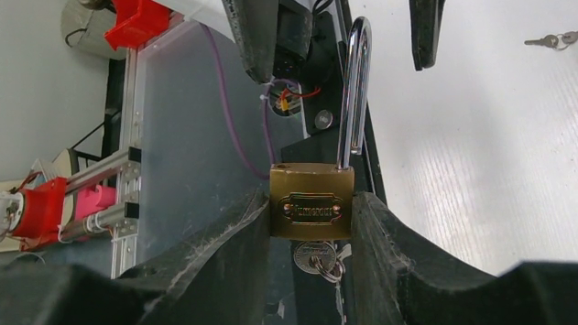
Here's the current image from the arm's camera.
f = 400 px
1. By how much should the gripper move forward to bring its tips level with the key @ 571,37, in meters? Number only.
0.284
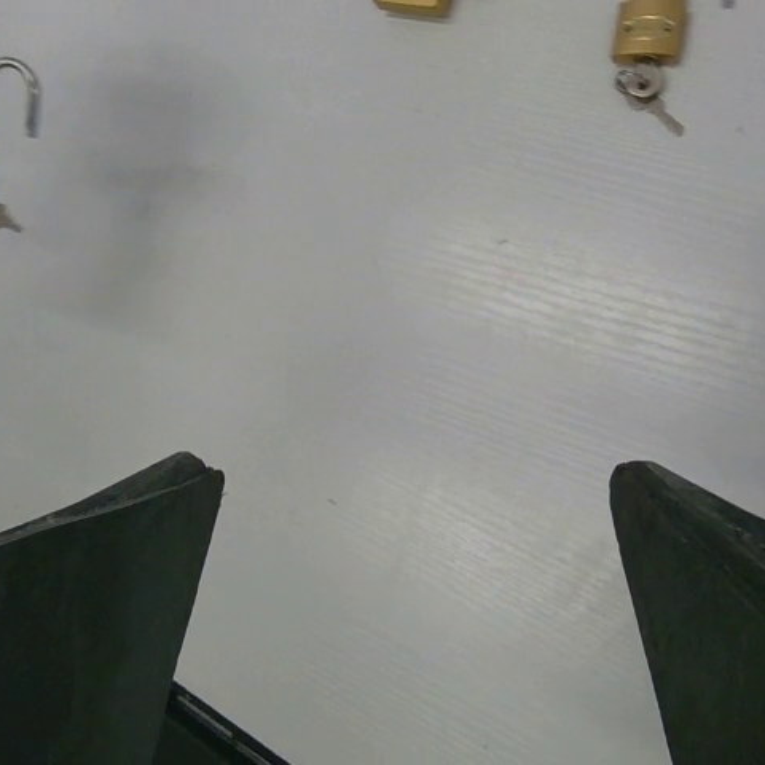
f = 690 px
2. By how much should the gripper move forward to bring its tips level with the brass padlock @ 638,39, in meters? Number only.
0.235
